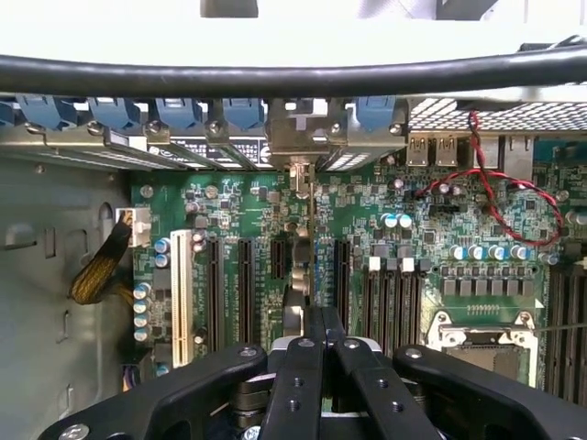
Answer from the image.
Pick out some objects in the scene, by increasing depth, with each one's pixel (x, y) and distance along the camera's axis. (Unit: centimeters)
1. blue plastic clip: [49, 112]; 10.9 cm
2. blue plastic clip: [177, 113]; 10.9 cm
3. blue plastic clip: [372, 113]; 10.9 cm
4. blue plastic clip: [116, 114]; 11.0 cm
5. blue plastic clip: [244, 114]; 11.0 cm
6. black yellow power cable: [88, 286]; 16.8 cm
7. white expansion slot: [181, 252]; 22.2 cm
8. black expansion slot: [370, 278]; 22.3 cm
9. green motherboard: [398, 269]; 22.6 cm
10. black expansion slot: [342, 247]; 22.7 cm
11. black expansion slot: [278, 249]; 22.9 cm
12. black expansion slot: [246, 274]; 23.0 cm
13. black expansion slot: [216, 337]; 23.2 cm
14. black expansion slot: [387, 280]; 23.2 cm
15. black expansion slot: [405, 318]; 23.7 cm
16. black memory slot: [555, 316]; 23.8 cm
17. black expansion slot: [566, 355]; 23.9 cm
18. black memory slot: [570, 369]; 24.1 cm

